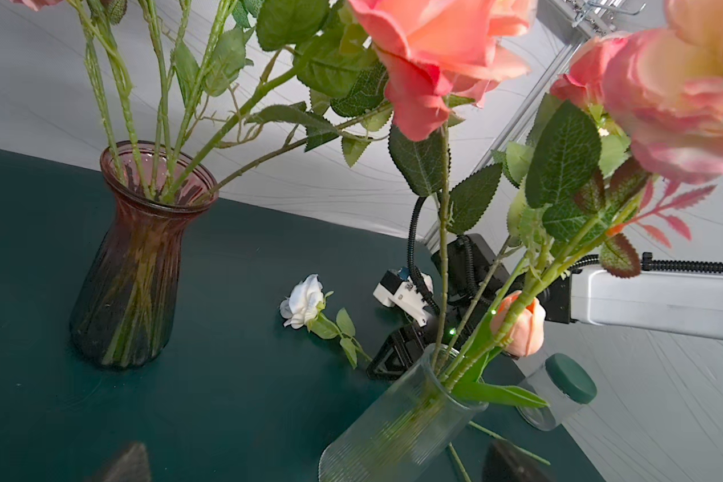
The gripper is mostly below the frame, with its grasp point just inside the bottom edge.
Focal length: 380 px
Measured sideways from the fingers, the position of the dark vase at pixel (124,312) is 18.9 centimetres to the left.
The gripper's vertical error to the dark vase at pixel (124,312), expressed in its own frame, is 13.5 centimetres down.
